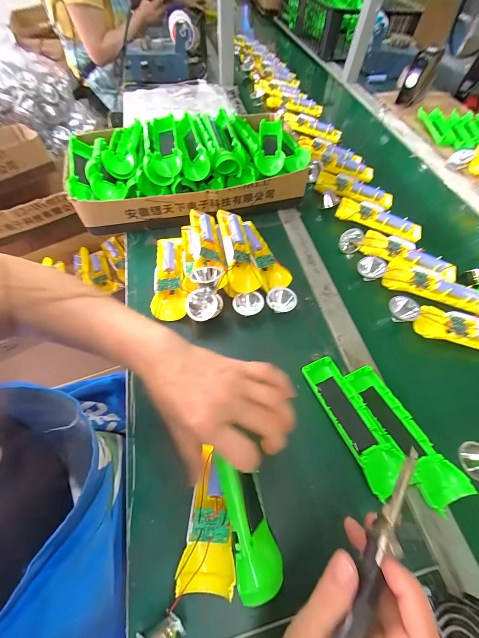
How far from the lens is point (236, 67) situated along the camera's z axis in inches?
42.13

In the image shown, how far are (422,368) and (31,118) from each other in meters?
1.197

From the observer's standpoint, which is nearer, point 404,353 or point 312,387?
point 312,387

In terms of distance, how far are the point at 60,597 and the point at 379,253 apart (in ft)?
1.829

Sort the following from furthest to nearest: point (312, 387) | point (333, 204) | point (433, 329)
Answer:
point (333, 204), point (433, 329), point (312, 387)

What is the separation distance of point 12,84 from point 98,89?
453 millimetres

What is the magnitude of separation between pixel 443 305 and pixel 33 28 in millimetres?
2346

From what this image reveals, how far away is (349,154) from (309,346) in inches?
20.84

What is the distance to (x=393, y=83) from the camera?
100.6 centimetres

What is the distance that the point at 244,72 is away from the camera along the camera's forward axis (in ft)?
3.254

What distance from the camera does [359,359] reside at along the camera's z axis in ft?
1.194

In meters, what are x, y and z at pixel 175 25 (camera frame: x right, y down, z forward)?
(-0.197, -0.905, 0.812)

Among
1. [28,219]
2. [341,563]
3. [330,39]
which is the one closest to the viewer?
[341,563]

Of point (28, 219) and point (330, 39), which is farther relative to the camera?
point (330, 39)

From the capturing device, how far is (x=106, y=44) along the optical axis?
0.930 m

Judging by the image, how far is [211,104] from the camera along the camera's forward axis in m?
0.827

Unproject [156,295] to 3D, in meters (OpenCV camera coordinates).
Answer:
(-0.123, -0.034, 0.387)

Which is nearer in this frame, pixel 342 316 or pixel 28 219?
pixel 342 316

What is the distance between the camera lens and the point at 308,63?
1.177 meters

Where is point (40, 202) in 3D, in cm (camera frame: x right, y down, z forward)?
(-43.5, -25.5, 57.9)

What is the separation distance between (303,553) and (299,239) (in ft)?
1.514

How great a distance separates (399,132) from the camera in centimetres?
71.2

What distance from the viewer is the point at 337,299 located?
41.8cm
